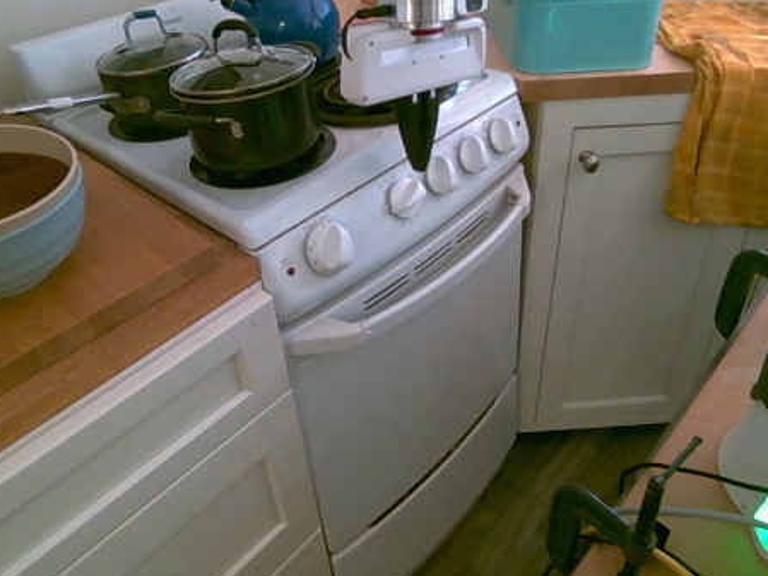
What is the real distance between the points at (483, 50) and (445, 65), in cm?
6.2
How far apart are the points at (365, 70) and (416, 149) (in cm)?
13.2
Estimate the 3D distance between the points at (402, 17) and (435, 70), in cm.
8.0
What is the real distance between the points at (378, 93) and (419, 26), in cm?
8.4
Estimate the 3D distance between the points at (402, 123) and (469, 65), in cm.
10.6
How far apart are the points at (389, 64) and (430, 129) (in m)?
0.111
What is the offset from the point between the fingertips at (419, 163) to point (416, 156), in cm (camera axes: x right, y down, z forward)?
-0.6, -0.6, -2.1
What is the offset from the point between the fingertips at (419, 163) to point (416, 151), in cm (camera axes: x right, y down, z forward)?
-0.6, -1.2, -2.5
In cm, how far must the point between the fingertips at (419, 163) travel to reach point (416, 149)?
3.0
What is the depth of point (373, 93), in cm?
71.7
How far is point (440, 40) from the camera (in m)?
0.761
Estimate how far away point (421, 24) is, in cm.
72.4
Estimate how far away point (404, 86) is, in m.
0.742
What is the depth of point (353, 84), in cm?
71.0
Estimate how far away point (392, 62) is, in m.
0.722
